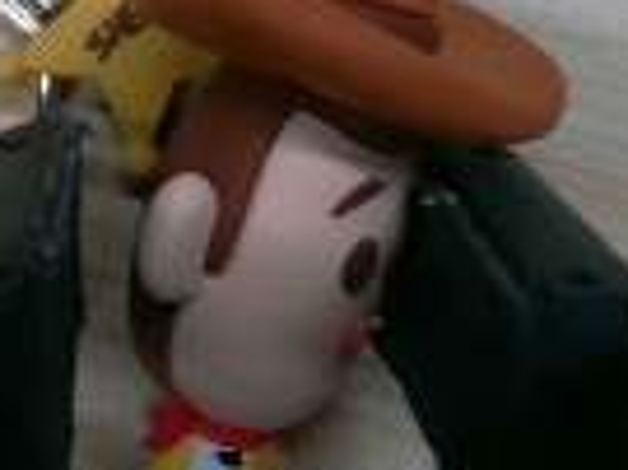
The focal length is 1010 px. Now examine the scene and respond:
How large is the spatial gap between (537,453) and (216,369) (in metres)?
0.03

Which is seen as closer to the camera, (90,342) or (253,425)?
(253,425)

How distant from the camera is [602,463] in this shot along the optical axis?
78 mm

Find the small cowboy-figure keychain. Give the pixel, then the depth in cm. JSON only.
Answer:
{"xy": [262, 286], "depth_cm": 7.9}

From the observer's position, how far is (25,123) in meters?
0.10

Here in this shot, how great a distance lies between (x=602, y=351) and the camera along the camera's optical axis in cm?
7.4

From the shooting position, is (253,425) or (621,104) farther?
(621,104)

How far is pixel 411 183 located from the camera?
0.280 feet

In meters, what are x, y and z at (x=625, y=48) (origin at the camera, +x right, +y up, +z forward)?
(0.034, 0.021, 0.117)

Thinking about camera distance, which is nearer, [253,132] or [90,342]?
[253,132]

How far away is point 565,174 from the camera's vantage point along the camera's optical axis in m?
0.12

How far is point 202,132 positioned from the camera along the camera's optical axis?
0.261 feet

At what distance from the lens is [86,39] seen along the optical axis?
96 mm

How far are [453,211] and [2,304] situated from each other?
3.6 centimetres

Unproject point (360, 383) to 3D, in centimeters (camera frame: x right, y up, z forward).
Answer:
(0.5, -1.6, 11.6)

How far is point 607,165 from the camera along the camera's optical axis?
11.8 cm

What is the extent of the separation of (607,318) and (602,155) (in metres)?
0.05
